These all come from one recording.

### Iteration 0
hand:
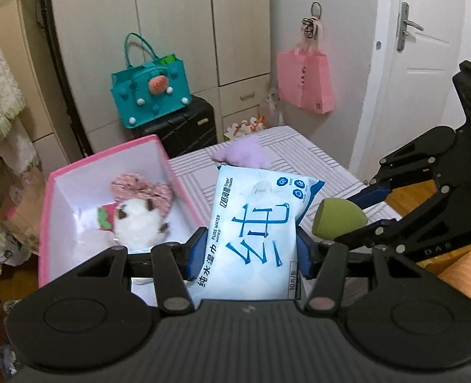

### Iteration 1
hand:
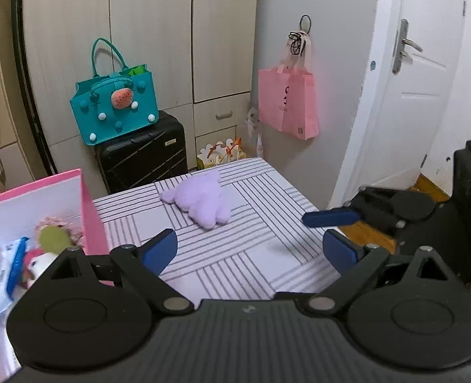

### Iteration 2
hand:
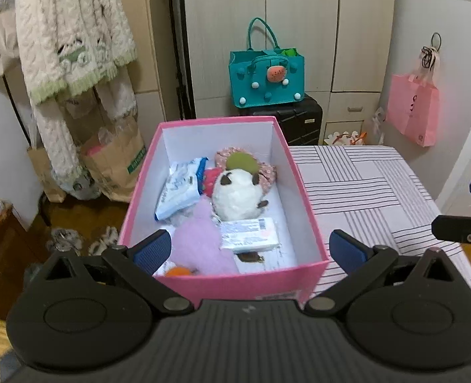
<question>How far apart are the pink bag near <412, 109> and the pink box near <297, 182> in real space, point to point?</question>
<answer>36.9 inches</answer>
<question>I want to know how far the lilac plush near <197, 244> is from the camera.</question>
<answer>11.5 inches</answer>
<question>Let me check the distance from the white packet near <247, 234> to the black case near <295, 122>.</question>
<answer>29.5 inches</answer>
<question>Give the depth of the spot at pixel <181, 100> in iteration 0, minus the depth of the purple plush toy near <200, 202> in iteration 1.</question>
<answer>22.3 inches</answer>
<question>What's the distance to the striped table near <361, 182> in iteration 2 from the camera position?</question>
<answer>16.9 inches</answer>
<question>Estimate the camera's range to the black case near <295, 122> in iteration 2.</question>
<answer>37.5 inches</answer>
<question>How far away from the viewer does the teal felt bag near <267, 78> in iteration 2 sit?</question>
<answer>32.5 inches</answer>
